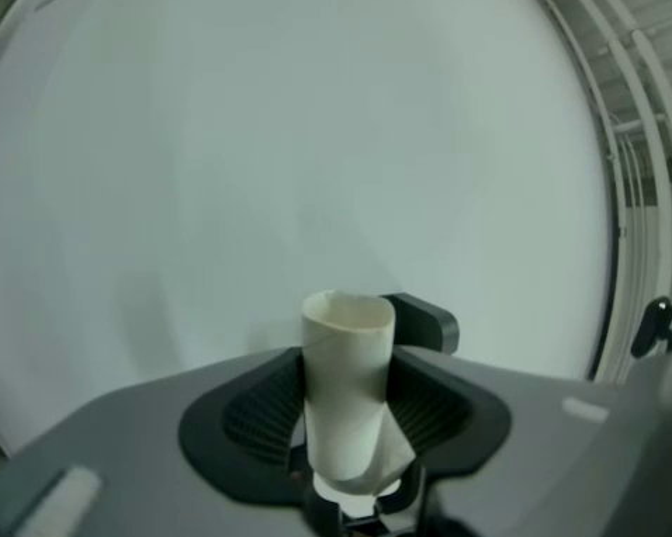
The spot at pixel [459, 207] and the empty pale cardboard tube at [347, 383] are 26 centimeters apart.
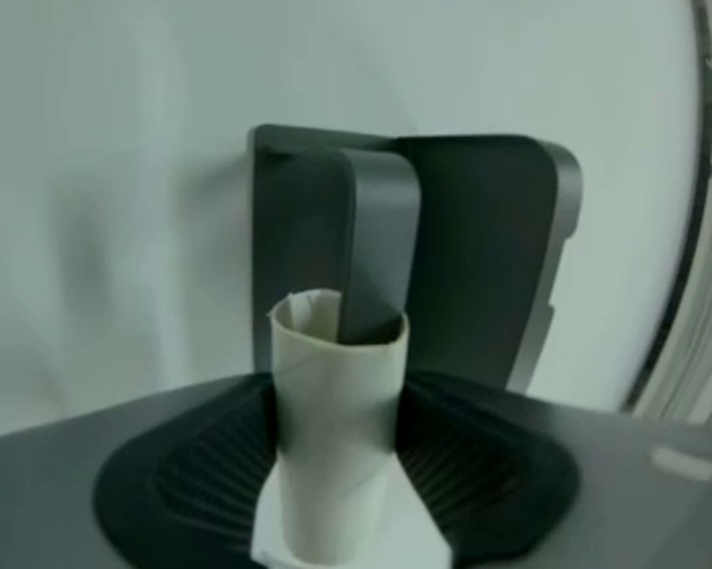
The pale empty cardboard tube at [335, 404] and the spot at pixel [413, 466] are 4 centimeters apart.
